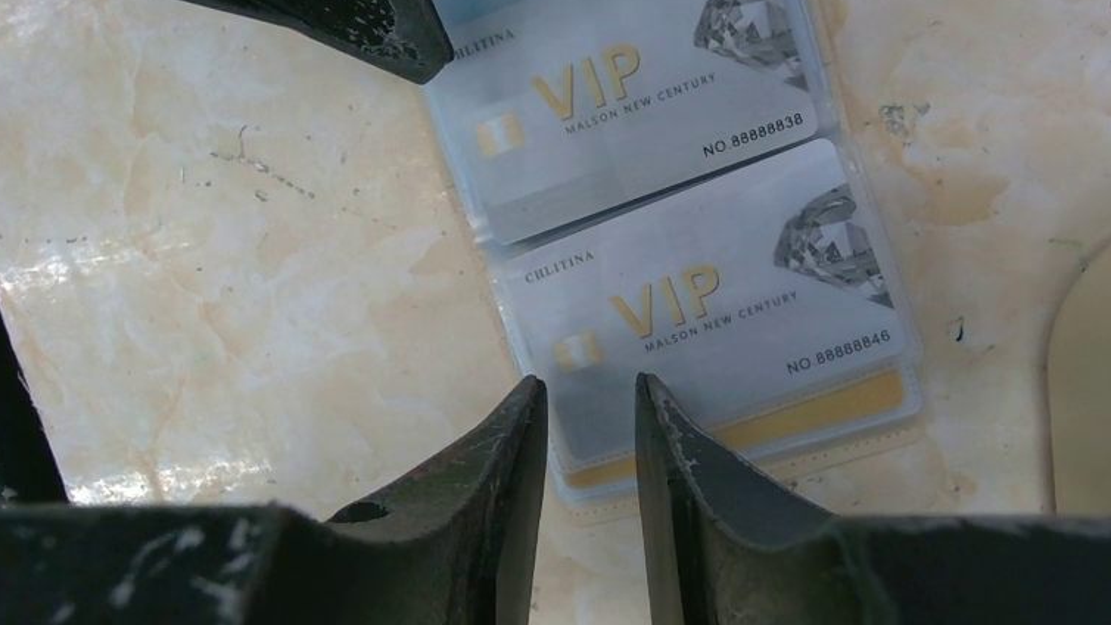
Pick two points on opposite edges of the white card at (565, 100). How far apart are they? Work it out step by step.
Physical size ≈ 8.8 cm
Edge pixels: (445, 143), (788, 22)
Apparent size = √((788 − 445)² + (143 − 22)²) = 364 px
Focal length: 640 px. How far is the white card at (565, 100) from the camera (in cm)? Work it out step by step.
Distance from the camera = focal length × physical size / apparent size = 640 × 8.8 / 364 = 15.5 cm
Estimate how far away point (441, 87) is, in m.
0.16
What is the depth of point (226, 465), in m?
0.19
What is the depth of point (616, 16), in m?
0.15
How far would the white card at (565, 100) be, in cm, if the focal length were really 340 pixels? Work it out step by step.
Distance from the camera = focal length × physical size / apparent size = 340 × 8.8 / 364 = 8.2 cm
